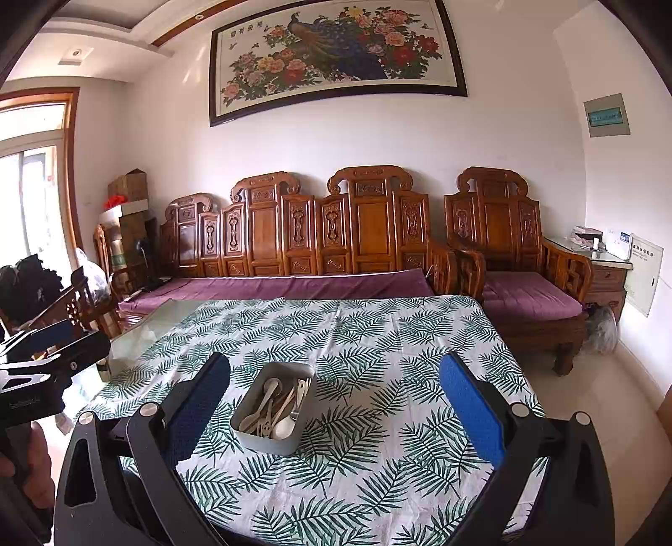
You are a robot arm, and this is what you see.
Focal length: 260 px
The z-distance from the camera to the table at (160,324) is 0.864 m.
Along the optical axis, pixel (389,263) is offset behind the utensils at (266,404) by 1.042 m.
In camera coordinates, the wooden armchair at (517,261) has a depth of 1.343 m.
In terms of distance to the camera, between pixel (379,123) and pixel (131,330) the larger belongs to pixel (379,123).
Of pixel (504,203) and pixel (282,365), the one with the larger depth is pixel (504,203).
